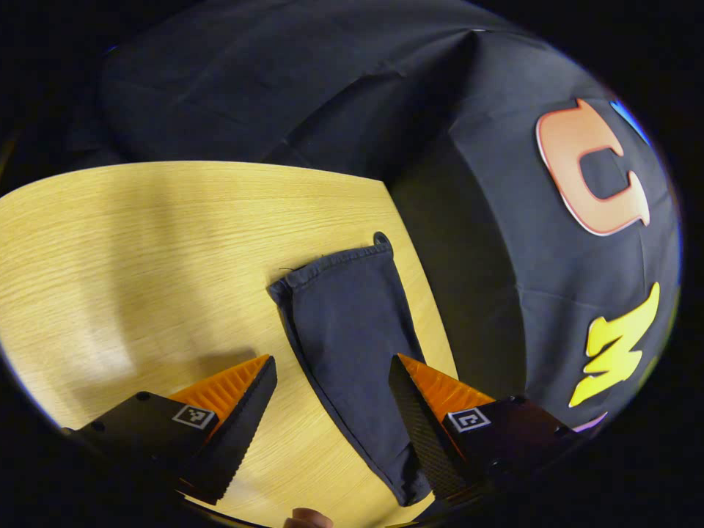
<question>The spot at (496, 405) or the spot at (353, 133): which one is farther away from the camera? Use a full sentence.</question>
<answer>Of the spot at (496, 405) and the spot at (353, 133), the one farther from the camera is the spot at (353, 133).</answer>
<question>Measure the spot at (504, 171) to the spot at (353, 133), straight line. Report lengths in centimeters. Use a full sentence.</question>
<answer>The spot at (504, 171) and the spot at (353, 133) are 34.4cm apart.</answer>
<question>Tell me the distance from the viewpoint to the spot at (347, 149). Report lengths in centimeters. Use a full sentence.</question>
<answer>From the lens, the spot at (347, 149) is about 50.3cm away.</answer>
